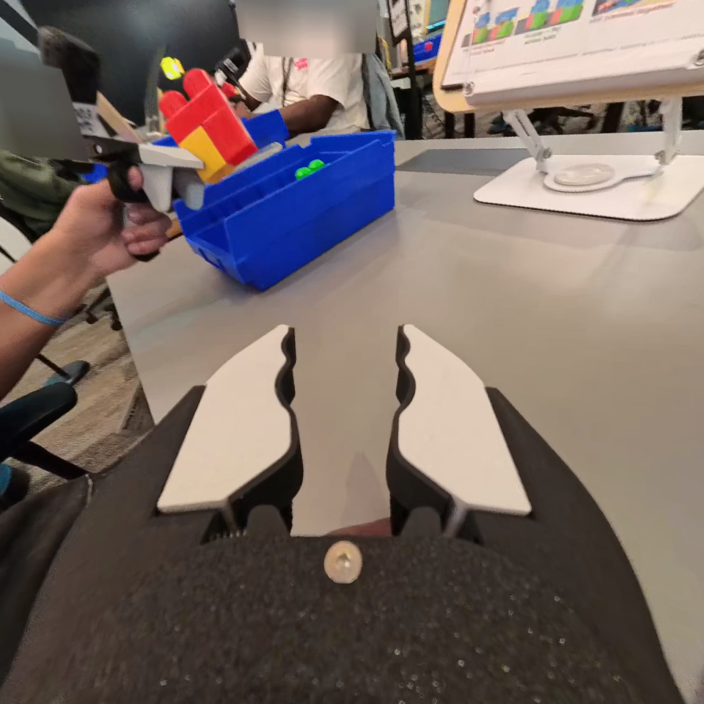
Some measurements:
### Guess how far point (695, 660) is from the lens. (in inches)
Roughly 4.7 in.

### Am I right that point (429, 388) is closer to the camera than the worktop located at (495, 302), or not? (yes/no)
yes

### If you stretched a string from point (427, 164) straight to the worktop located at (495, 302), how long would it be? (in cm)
I'd say 46.4 cm.

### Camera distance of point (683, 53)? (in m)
Around 0.220 m.

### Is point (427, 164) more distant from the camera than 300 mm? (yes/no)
yes

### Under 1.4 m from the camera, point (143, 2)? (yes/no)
no

